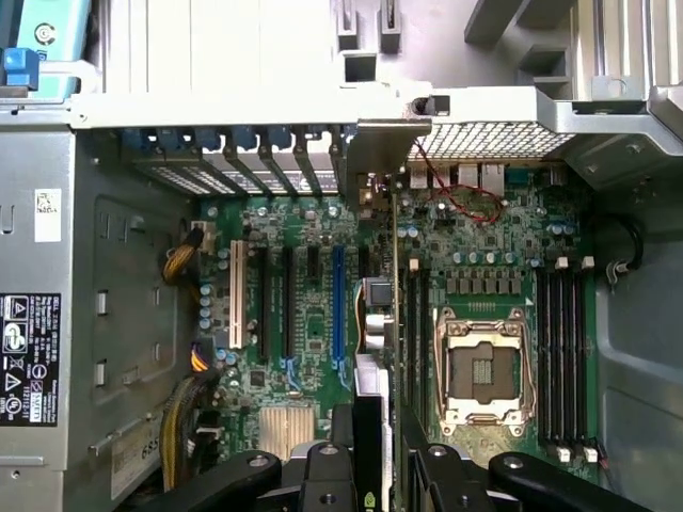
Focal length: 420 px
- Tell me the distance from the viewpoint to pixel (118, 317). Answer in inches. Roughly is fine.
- It's roughly 10 inches from the lens.
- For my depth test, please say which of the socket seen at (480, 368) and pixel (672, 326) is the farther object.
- That's the socket seen at (480, 368).
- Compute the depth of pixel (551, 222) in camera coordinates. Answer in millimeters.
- Around 341 millimeters.
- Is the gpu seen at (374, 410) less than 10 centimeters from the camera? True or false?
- false
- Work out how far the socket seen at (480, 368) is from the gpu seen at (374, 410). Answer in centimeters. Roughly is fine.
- Roughly 24 centimeters.
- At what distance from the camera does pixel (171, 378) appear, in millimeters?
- Its depth is about 313 millimeters.
